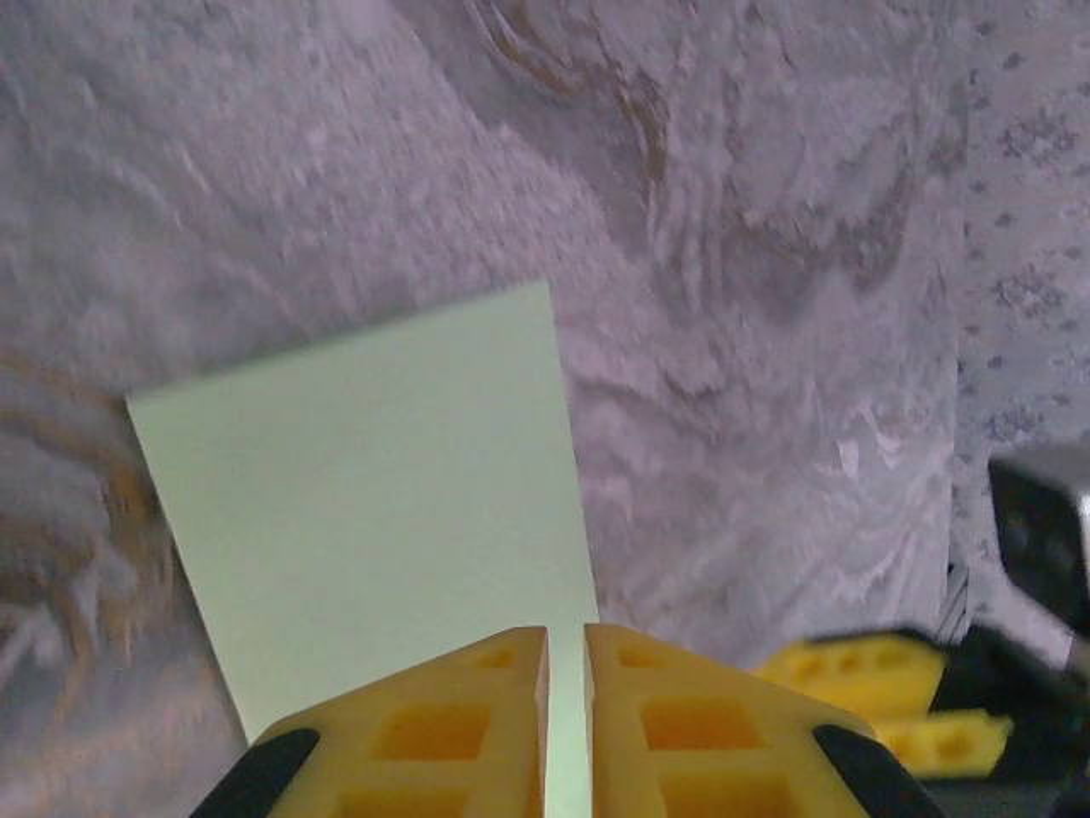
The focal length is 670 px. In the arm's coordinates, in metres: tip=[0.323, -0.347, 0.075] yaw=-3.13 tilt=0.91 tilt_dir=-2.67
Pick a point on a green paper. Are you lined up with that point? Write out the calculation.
Green paper: at (368, 489)
Going straight down, the gripper lands at: (341, 572)
Gap right in the picture: about 0.007 m
Gap up in the picture: about 0.016 m
Picture right, in the arm's axes = (cos(yaw), sin(yaw)) = (cos(-3.13), sin(-3.13)) = (-1.000, -0.012)
Picture up, in the arm's axes = (-sin(yaw), cos(yaw)) = (0.012, -1.000)
Move = gap right * picture right + gap up * picture up = 0.007 * (-1.000, -0.012) + 0.016 * (0.012, -1.000) = (-0.007, -0.016) m
Goal = tip + move = (0.323, -0.347) + (-0.007, -0.016) = (0.316, -0.363) m
Length of the move = sqrt((-0.007)^2 + (-0.016)^2) = 0.017 m
Lined up (within 0.02 m)? 0.017 < 0.02, so yes
